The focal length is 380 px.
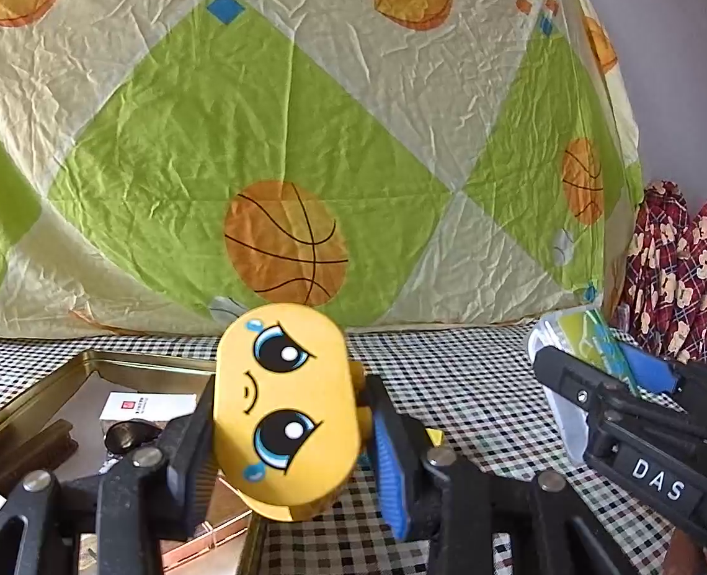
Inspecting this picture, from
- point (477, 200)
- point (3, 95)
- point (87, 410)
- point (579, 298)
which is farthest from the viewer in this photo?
point (579, 298)

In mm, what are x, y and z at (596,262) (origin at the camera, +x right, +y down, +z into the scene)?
(481, -47, 631)

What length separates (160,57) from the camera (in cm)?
35.0

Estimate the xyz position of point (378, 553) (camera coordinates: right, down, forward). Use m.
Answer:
(0.021, 0.155, 0.183)

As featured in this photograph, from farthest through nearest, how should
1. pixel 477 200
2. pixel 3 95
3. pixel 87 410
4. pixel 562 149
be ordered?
pixel 562 149 → pixel 477 200 → pixel 3 95 → pixel 87 410

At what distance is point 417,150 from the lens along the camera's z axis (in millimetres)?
486

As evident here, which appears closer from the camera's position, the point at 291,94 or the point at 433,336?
the point at 291,94

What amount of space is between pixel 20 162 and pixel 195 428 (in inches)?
19.13

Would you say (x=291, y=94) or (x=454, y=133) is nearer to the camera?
(x=291, y=94)

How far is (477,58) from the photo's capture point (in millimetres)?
490

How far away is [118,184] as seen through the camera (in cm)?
37.1

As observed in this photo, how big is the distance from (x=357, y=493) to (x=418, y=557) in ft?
0.23

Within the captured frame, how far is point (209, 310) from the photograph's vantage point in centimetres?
46.4

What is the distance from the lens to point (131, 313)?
0.44 meters

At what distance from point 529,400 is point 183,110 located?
1.671 ft

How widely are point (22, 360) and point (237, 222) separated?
0.33 m

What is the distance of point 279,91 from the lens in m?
0.41

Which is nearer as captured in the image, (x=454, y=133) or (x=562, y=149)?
(x=454, y=133)

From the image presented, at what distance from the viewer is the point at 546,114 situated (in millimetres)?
549

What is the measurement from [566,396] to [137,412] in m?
0.28

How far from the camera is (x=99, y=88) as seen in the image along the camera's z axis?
0.33 metres

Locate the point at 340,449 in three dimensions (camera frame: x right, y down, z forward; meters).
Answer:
(-0.002, 0.041, 0.090)

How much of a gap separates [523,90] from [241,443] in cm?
65.1
